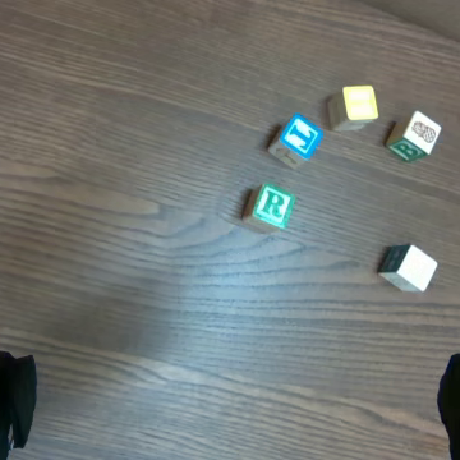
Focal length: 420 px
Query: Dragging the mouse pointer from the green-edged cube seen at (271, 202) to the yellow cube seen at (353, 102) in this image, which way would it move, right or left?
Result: Right.
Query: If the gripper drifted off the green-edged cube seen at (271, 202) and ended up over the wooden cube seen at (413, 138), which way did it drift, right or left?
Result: Right.
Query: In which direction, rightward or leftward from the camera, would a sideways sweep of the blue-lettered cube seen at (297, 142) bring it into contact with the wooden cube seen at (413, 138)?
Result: Rightward.
